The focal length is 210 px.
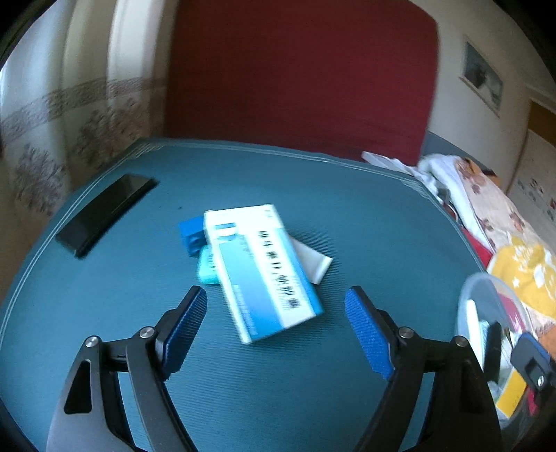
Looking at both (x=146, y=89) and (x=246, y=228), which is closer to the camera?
(x=246, y=228)

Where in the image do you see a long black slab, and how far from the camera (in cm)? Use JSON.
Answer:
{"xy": [104, 212], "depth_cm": 21.0}

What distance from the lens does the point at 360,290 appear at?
101 millimetres

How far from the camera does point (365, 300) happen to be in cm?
9.2

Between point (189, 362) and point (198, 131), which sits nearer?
point (189, 362)

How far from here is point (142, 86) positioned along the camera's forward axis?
0.500 metres

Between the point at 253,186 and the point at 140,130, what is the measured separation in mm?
572

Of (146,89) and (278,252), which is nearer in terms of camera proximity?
(278,252)

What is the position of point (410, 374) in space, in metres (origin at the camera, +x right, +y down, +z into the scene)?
(0.043, 0.044, 0.046)

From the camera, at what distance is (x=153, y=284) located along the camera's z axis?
6.58 inches

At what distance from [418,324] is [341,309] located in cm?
9.4

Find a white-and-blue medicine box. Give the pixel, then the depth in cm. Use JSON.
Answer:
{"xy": [261, 271], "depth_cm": 15.7}

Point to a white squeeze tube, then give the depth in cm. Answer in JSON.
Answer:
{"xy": [313, 257], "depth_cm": 20.8}

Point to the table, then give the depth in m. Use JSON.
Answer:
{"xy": [348, 209], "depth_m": 0.306}

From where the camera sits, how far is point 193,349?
13.4cm

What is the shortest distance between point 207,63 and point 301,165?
2.925 feet

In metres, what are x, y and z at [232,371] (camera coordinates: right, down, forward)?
(-0.029, 0.098, 0.127)

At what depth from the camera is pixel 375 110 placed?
1029 millimetres

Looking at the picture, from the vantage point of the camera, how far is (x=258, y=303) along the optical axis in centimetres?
14.3

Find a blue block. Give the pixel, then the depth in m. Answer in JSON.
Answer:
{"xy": [191, 233], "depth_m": 0.181}

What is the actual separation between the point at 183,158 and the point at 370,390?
433 millimetres

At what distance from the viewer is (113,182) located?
10.94 inches
